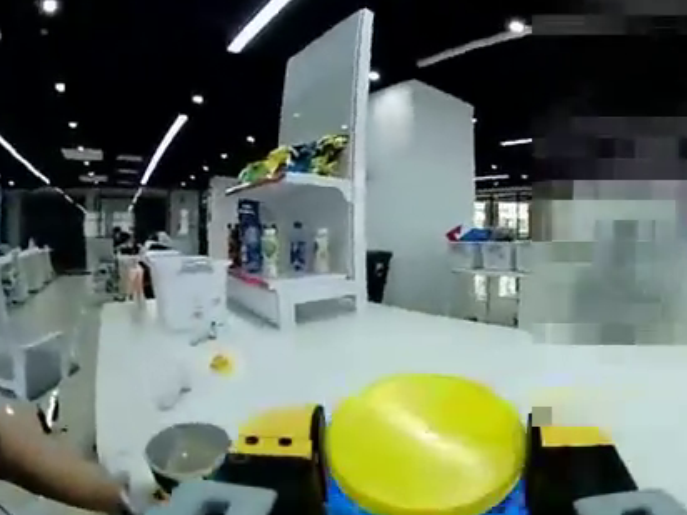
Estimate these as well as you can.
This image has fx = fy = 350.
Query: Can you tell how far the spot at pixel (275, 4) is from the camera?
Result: 191.3 centimetres
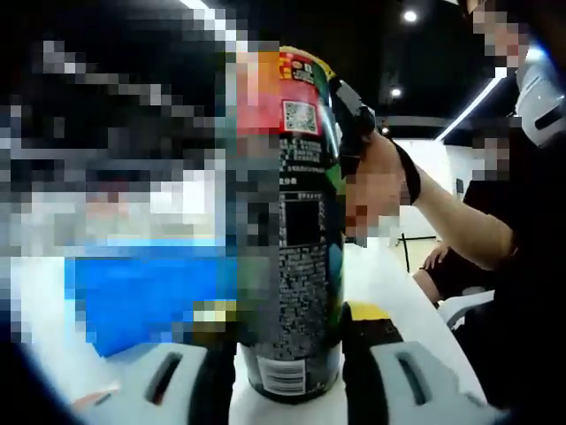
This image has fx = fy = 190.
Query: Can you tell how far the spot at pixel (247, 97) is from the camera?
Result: 6.7 centimetres
